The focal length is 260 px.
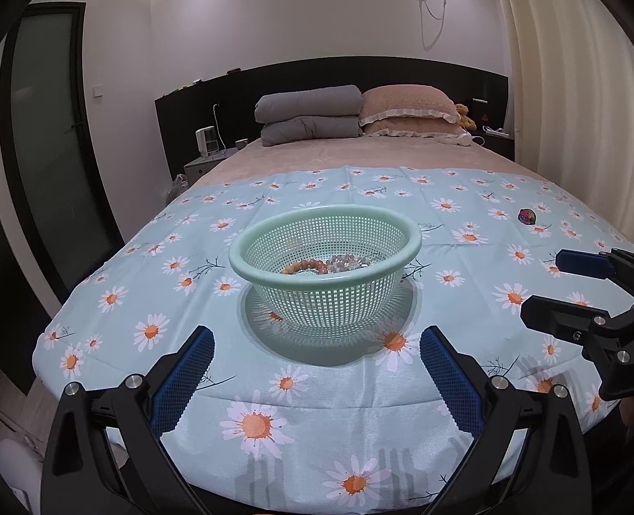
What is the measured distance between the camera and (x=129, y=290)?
33.6 centimetres

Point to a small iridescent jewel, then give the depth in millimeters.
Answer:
(527, 215), 401 millimeters

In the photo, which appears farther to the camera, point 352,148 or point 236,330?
point 352,148

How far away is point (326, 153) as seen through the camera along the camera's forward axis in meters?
1.000

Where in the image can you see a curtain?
(574, 90)

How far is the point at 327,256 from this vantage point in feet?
1.211

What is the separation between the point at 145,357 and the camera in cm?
23.6

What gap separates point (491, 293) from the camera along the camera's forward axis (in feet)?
0.895

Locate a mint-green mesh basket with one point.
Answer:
(325,273)

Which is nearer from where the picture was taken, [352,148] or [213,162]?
[352,148]

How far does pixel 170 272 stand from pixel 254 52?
1910 millimetres

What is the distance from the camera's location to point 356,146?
110.6cm

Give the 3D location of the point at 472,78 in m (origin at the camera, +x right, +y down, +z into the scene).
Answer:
(1.224, -1.401, 1.351)

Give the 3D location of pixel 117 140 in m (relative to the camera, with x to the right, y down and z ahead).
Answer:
(-1.431, -0.837, 1.266)

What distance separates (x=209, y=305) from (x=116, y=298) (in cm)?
19.0

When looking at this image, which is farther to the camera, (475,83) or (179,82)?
(179,82)

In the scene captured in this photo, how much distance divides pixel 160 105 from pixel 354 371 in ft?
7.958

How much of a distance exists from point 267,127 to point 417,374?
1.526 m

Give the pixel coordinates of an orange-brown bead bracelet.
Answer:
(304,267)

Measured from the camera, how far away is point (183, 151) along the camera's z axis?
1844mm

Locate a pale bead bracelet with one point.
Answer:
[350, 261]

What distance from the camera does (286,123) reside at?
4.398 ft

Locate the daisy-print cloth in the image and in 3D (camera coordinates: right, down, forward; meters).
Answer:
[300, 405], at (-0.014, 0.131, 0.199)
